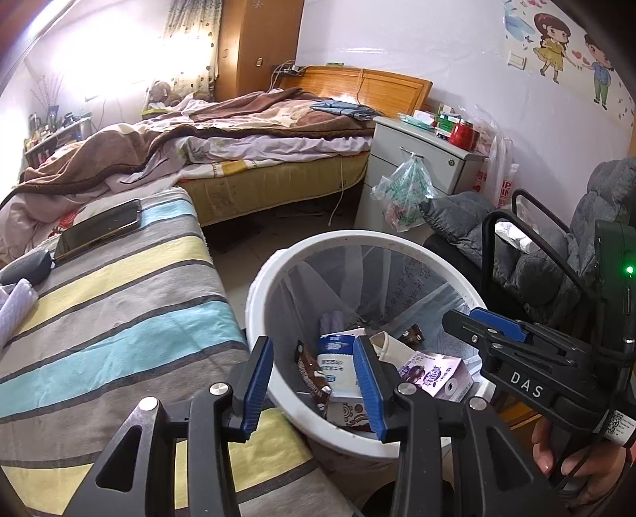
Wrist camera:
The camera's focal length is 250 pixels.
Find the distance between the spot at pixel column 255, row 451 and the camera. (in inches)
4.7 inches
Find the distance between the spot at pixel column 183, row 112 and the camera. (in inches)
45.5 inches
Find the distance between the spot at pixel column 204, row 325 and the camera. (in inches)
6.9 inches
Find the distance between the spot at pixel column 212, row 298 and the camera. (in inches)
7.8 inches
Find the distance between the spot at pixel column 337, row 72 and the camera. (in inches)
47.4 inches
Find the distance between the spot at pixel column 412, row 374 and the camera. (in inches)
8.3 inches
